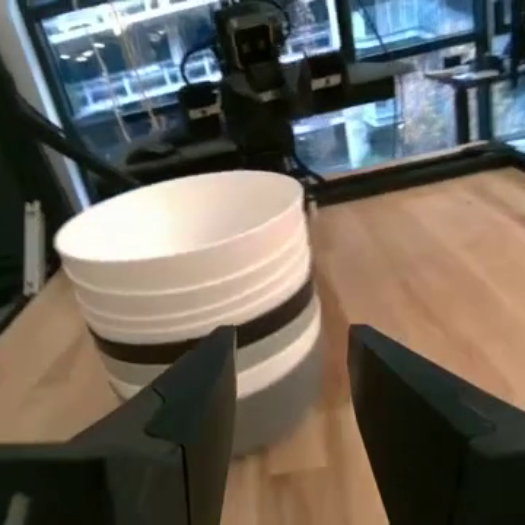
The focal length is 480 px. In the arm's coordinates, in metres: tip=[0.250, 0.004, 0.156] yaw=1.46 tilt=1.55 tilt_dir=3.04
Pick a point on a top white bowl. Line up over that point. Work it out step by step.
Top white bowl: pixel (184, 231)
Spot straight below the gripper: below the image
Gap right in the image ~ -0.075 m
Gap up in the image ~ 0.259 m
Image right, in the arm's axes = (cos(yaw), sin(yaw)) = (cos(1.46), sin(1.46)) = (0.111, 0.994)
Image up, in the arm's axes = (-sin(yaw), cos(yaw)) = (-0.994, 0.111)
Move = gap right * image right + gap up * image up = -0.075 * (0.111, 0.994) + 0.259 * (-0.994, 0.111) = (-0.266, -0.046) m
Goal = tip + move = (0.250, 0.004) + (-0.266, -0.046) = (-0.016, -0.042) m
Length of the move = sqrt((-0.266)**2 + (-0.046)**2) = 0.270 m
Lined up already (within 0.02 m)? 0.270 >= 0.02, so no
